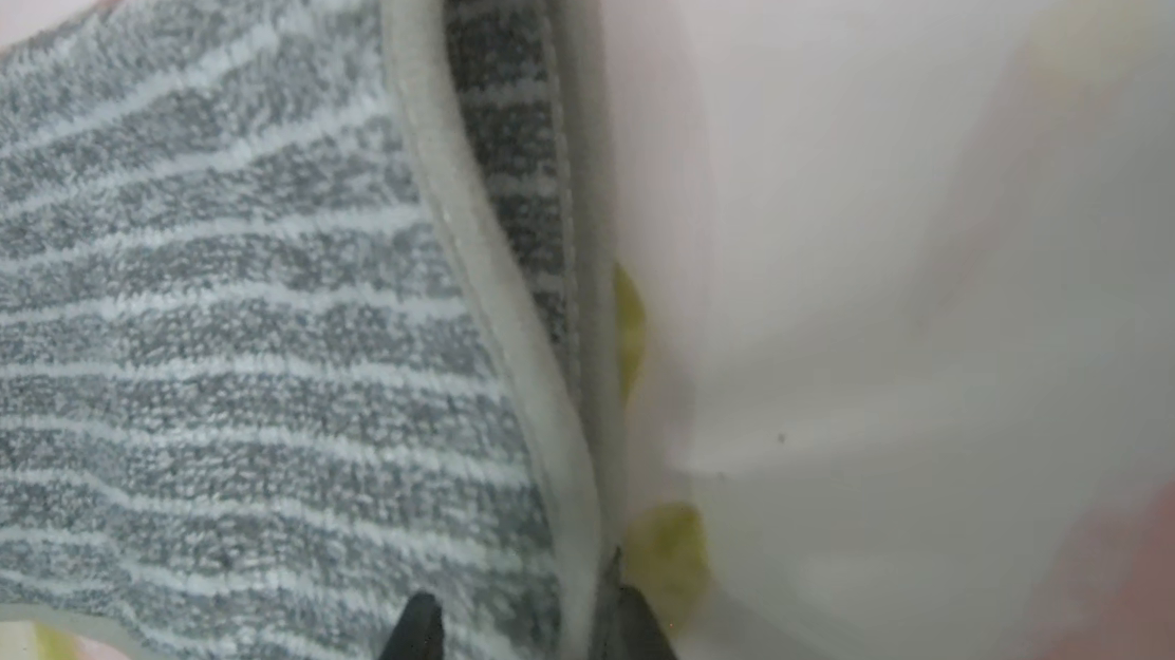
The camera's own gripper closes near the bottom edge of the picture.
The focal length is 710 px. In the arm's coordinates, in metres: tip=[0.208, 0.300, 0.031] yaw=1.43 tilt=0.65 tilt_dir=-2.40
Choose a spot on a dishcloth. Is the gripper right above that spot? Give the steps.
Dishcloth: pixel (170, 321)
Spot straight below the gripper: (530, 624)
Gap right in the picture ≈ -0.073 m
Gap up in the picture ≈ 0.032 m
Picture right, in the arm's axes = (cos(yaw), sin(yaw)) = (cos(1.43), sin(1.43)) = (0.140, 0.990)
Picture up, in the arm's axes = (-sin(yaw), cos(yaw)) = (-0.990, 0.140)
Move = gap right × picture right + gap up × picture up = -0.073 × (0.140, 0.990) + 0.032 × (-0.990, 0.140) = (-0.042, -0.068) m
Goal = tip + move = (0.208, 0.300) + (-0.042, -0.068) = (0.166, 0.232) m
Length of the move = √((-0.042)² + (-0.068)²) = 0.080 m
Lined up (within 0.02 m)? 0.080 ≥ 0.02, so no
